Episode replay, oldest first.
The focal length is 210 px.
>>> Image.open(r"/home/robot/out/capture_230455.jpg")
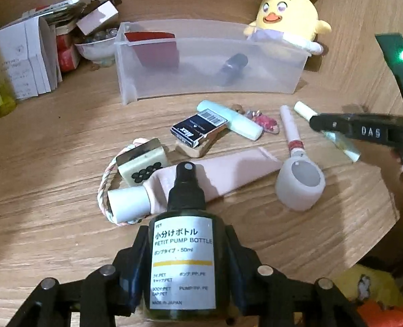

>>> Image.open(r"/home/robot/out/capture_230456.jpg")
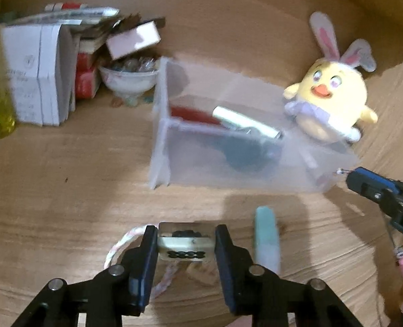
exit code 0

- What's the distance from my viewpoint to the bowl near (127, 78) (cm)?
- About 25.4 cm.
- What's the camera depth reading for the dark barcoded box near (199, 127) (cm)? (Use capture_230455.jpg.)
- About 17.6 cm.
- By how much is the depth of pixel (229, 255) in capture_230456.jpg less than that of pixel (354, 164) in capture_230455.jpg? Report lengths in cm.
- 11.1 cm.
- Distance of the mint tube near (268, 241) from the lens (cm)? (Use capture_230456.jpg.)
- About 16.9 cm.
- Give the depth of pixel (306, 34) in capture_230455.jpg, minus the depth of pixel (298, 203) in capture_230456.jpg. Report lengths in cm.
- 7.8 cm.
